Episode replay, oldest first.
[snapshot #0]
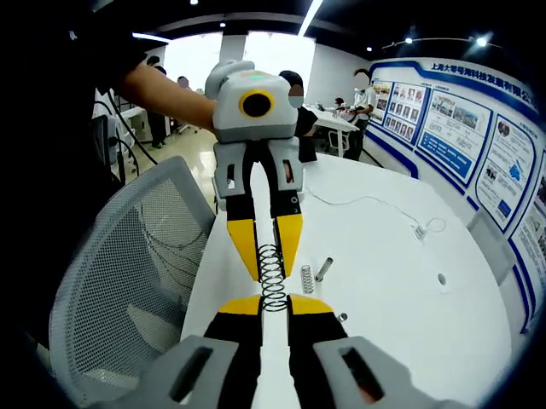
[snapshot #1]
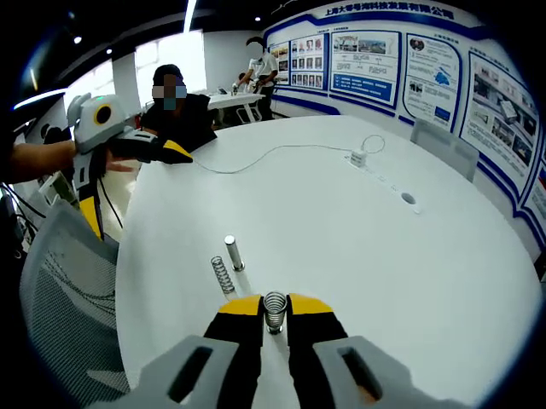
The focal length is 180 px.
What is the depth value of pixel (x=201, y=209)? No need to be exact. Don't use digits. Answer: three hundred nineteen millimetres
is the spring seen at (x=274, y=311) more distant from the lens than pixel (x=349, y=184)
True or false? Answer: false
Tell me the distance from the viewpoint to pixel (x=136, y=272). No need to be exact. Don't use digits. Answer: two hundred ten millimetres
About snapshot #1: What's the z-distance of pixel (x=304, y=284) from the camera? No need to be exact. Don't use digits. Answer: two hundred eight millimetres
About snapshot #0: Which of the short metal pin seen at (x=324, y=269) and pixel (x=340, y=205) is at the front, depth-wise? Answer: the short metal pin seen at (x=324, y=269)
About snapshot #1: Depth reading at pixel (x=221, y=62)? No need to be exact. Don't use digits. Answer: three thousand one hundred fifteen millimetres
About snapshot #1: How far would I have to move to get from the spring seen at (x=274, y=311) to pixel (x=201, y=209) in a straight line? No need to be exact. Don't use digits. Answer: two hundred sixty-three millimetres
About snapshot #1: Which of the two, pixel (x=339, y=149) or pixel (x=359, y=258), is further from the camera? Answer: pixel (x=339, y=149)
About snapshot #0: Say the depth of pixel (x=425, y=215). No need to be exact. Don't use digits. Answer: five hundred fifty-four millimetres
